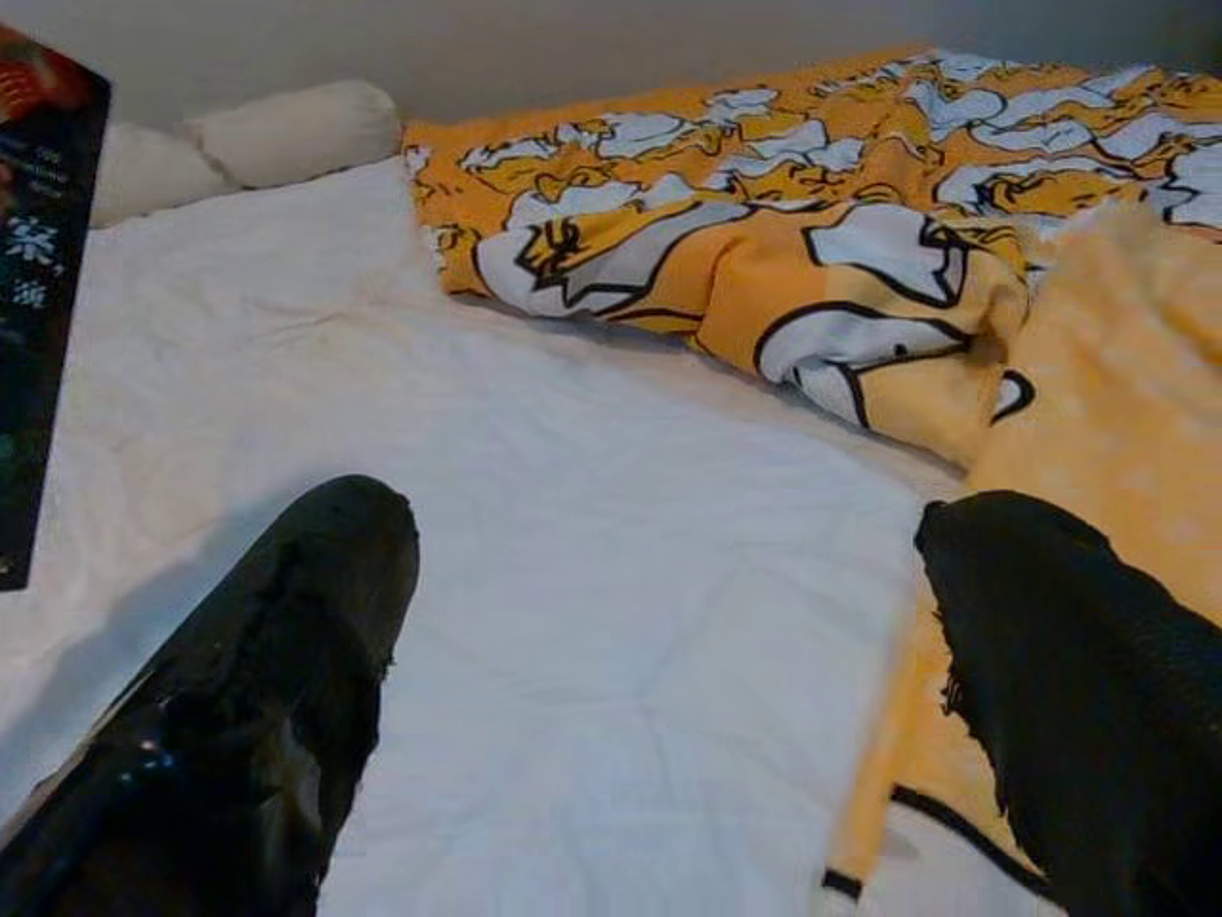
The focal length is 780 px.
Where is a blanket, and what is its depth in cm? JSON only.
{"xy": [850, 228], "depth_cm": 45.1}
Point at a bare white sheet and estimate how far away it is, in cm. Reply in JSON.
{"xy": [663, 597], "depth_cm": 32.9}
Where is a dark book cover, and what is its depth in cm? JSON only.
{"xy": [52, 104], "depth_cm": 27.9}
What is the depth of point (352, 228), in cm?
84.1
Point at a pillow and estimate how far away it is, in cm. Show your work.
Position in the image: (287, 138)
Opposite edges: (209, 157), (396, 110)
Size in pixels = sqrt((396 - 209)^2 + (157 - 110)^2) = 193 px
True size: about 26.1 cm
Distance from the camera = focal length * true size / size in pixels = 780 * 26.1 / 193 = 105.5 cm
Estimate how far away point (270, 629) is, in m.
0.067
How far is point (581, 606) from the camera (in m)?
0.333
